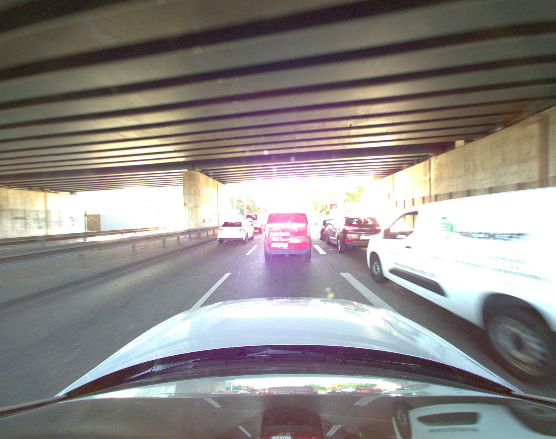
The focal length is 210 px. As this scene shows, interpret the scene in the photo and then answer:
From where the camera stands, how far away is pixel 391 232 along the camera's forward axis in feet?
14.2

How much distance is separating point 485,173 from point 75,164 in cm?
2223

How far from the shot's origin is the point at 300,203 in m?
79.9

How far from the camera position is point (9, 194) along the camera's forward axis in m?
19.5

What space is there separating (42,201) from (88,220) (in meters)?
8.28

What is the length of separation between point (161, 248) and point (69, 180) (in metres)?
16.7

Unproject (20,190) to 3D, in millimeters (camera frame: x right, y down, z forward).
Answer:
(-25511, -2648, 20290)

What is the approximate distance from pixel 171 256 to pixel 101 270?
9.46 feet

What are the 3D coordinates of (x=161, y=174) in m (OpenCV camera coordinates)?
(-9.86, -3.52, 17.04)

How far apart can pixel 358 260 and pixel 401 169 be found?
13.9m

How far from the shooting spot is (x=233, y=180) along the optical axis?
21256 mm

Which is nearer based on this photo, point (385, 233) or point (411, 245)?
point (411, 245)

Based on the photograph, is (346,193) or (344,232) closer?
(344,232)

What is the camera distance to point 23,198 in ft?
67.3

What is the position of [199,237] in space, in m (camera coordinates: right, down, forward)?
(-5.95, 1.37, 14.97)

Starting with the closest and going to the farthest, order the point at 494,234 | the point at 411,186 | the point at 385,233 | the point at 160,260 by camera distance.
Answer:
the point at 494,234 < the point at 385,233 < the point at 160,260 < the point at 411,186

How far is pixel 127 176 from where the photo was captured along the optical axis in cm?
1758

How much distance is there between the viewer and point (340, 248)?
349 inches

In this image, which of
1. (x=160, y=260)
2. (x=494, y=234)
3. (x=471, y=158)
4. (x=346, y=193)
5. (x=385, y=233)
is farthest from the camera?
(x=346, y=193)

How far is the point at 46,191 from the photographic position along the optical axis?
22.9 metres

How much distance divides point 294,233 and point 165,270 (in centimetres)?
421

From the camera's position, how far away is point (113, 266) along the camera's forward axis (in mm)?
6028

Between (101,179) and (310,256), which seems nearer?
(310,256)
